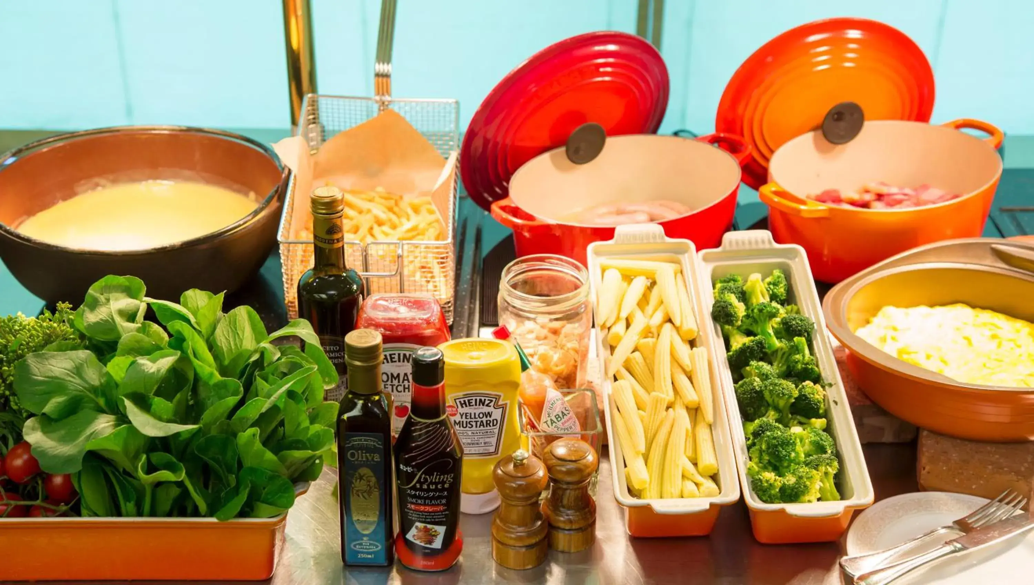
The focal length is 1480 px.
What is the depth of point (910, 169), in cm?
188.7
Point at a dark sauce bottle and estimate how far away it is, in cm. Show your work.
Pixel: (364, 458)
Edges: (362, 329), (366, 563)
Span in the image = √((366 - 362)² + (563 - 329)²) = 234 px
True span ≈ 21.1 cm
Depth = focal length · true span / span in the image = 1480 · 21.1 / 234 = 133.5 cm
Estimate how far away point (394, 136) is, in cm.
183.8
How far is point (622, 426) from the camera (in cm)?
144.4
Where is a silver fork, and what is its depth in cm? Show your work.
Pixel: (958, 525)
Edges: (844, 571), (1026, 498)
Span in the image = √((1026 - 844)² + (571 - 498)²) = 196 px
True span ≈ 18.9 cm
Depth = focal length · true span / span in the image = 1480 · 18.9 / 196 = 142.7 cm
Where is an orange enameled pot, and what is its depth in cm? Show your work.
Pixel: (890, 166)
Edges: (768, 215), (1000, 164)
Span in the image = √((1000 - 768)² + (215 - 164)²) = 238 px
True span ≈ 29.3 cm
Depth = focal length · true span / span in the image = 1480 · 29.3 / 238 = 182.2 cm
